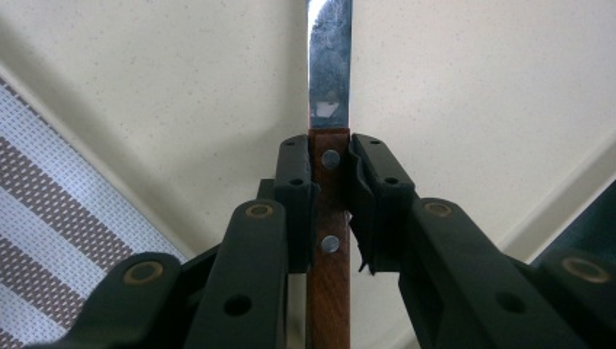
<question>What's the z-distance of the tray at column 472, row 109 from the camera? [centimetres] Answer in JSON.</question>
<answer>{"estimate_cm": 14.1}</answer>
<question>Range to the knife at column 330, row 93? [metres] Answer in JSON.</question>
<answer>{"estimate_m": 0.099}</answer>
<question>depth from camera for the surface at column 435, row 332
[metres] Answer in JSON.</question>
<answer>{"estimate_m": 0.065}</answer>
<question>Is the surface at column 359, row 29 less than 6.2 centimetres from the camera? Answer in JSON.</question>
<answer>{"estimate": false}</answer>
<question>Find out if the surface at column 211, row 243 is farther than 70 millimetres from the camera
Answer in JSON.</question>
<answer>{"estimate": true}</answer>
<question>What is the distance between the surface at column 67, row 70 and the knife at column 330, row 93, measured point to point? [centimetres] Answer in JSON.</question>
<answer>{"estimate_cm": 8.0}</answer>
